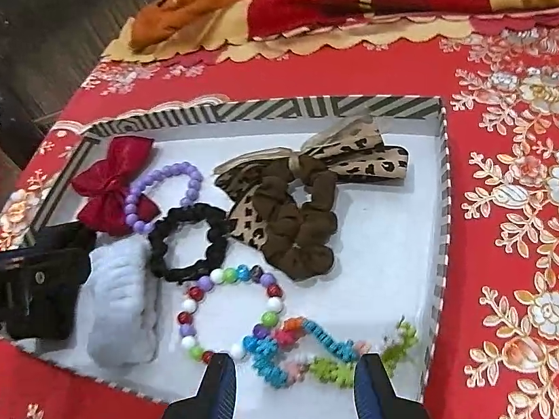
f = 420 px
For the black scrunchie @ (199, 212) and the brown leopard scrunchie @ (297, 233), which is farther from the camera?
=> The black scrunchie.
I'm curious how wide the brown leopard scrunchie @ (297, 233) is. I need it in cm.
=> Something like 4.7 centimeters.
